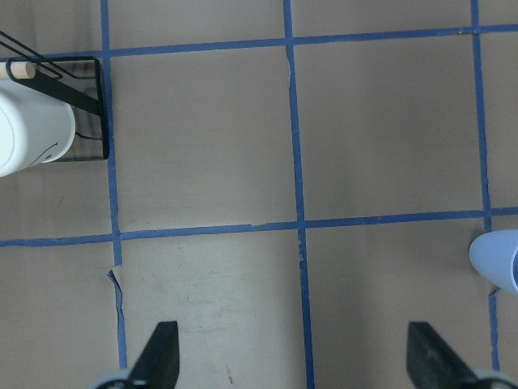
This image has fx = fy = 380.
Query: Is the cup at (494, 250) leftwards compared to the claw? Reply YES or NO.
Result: NO
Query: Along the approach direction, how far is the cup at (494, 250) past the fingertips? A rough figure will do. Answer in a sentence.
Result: The remaining forward travel before the fingers are even with the cup at (494, 250) is 26 cm.
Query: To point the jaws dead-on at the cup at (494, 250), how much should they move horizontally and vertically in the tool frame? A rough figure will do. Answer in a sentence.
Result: Aligning the claw with the cup at (494, 250) in the end effector's frame takes 25 cm right and 3 cm down.
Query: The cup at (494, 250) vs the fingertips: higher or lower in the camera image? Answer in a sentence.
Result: In the camera image, the cup at (494, 250) appears higher than the fingertips.
